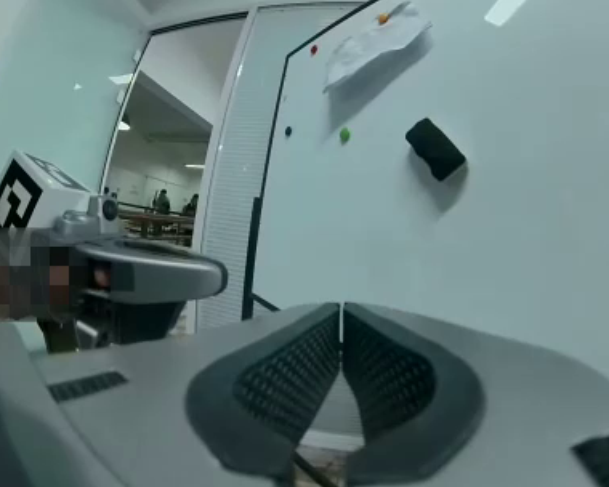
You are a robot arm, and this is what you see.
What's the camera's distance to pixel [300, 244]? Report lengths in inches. 23.7 in
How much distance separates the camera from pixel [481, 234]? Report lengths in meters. 0.280 m
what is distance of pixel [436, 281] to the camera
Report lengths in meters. 0.332 m
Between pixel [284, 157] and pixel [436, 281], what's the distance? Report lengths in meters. 0.548 m
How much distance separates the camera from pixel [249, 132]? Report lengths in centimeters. 109.0 cm
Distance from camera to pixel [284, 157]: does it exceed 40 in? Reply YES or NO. NO
